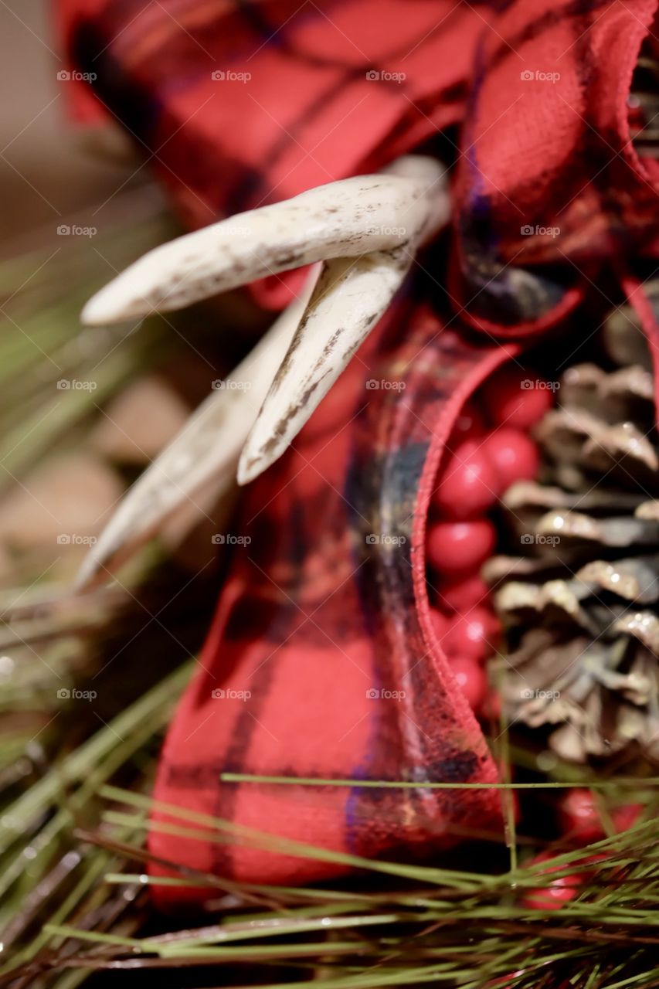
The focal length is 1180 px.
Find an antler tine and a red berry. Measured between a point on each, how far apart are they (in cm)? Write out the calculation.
Antler tine: pixel (263, 246), depth ≈ 16.8 cm
Red berry: pixel (467, 483), depth ≈ 18.7 cm
Gap in the image plane ≈ 4.6 cm
Depth gap = 18.7 - 16.8 = 1.9 cm
Total distance = √(gap in the image plane² + depth gap²) = √(4.6² + 1.9²) = 5.0 cm
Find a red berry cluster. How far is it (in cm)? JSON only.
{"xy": [467, 519], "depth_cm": 19.1}
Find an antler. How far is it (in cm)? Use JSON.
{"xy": [294, 343], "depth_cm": 17.5}
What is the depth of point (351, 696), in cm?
19.0
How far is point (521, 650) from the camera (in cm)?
18.8
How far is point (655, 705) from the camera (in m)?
0.177
